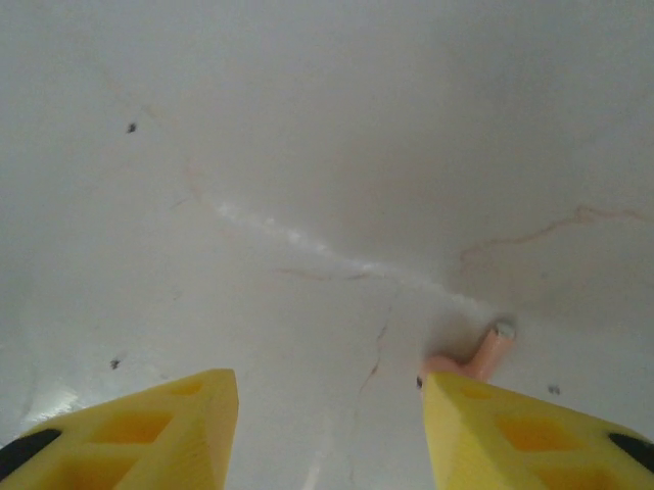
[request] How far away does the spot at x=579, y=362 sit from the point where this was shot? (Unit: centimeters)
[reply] 10.7 centimeters
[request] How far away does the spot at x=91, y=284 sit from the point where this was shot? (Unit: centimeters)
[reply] 16.4 centimeters
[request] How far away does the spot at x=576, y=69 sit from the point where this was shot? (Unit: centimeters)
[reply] 8.2 centimeters
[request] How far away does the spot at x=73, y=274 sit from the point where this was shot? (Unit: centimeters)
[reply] 16.5 centimeters
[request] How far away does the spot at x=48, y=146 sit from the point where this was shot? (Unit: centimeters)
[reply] 14.0 centimeters
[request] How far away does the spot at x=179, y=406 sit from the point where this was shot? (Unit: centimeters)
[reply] 7.1 centimeters
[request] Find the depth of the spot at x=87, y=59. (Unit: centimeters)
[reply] 12.0 centimeters
